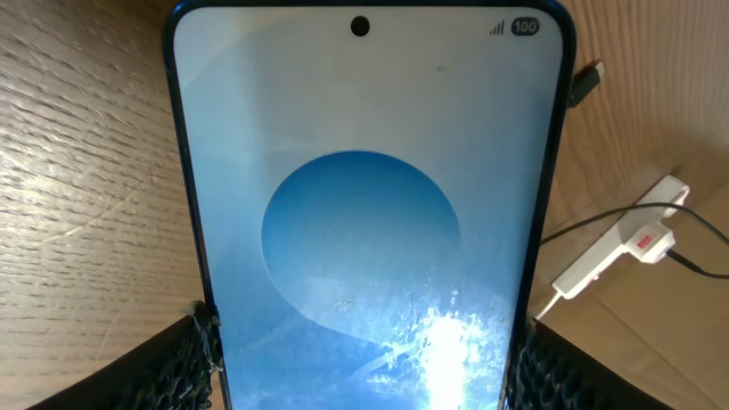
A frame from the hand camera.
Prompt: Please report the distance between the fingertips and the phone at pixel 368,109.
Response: 5.7 centimetres

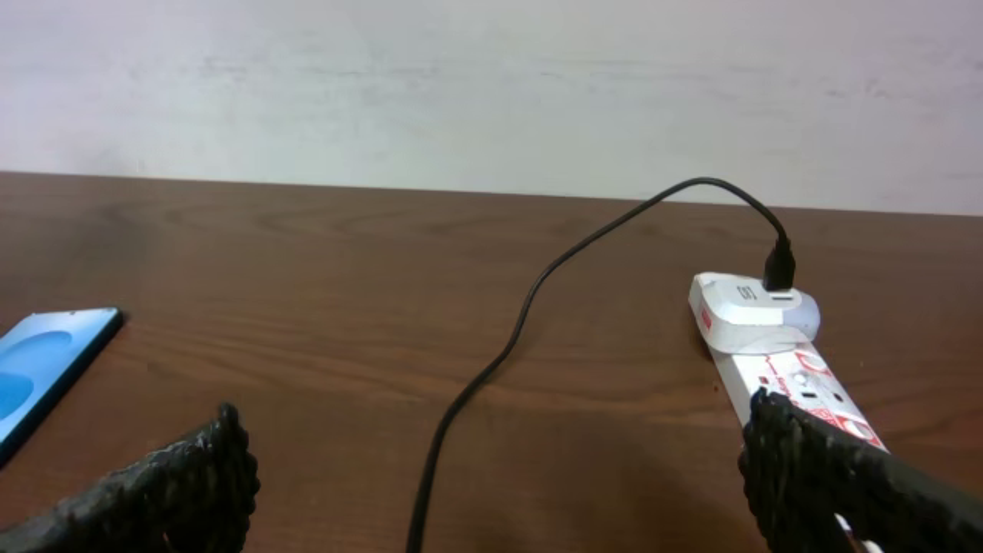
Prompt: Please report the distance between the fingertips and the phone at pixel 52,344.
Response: 41.6 centimetres

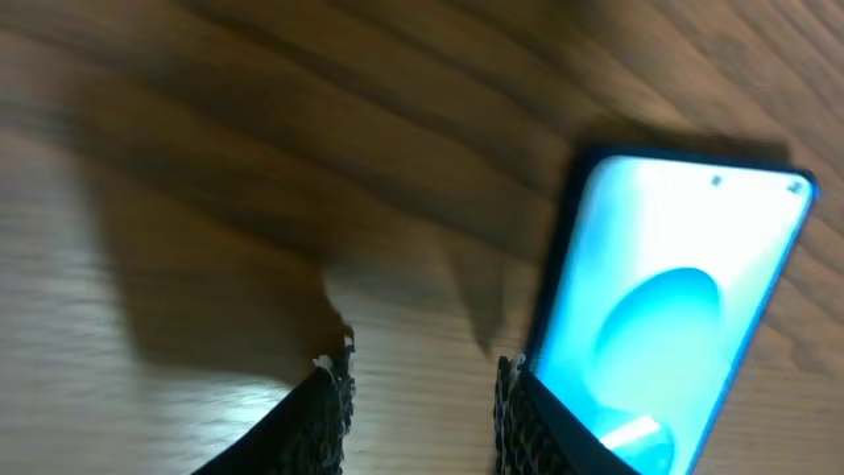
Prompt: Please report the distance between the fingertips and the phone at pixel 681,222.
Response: 7.4 centimetres

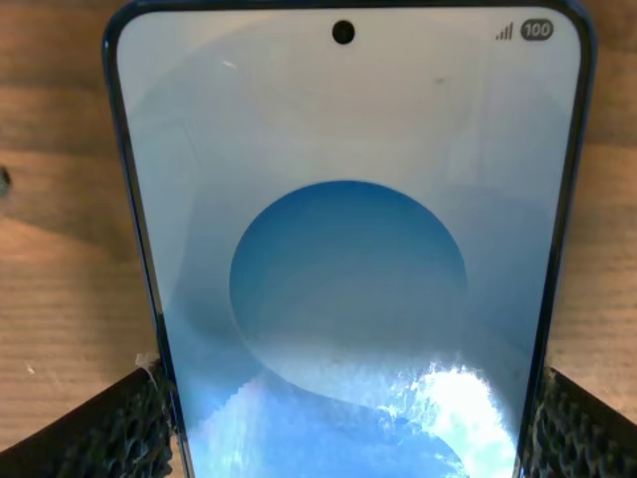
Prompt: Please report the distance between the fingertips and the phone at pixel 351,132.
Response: 5.7 centimetres

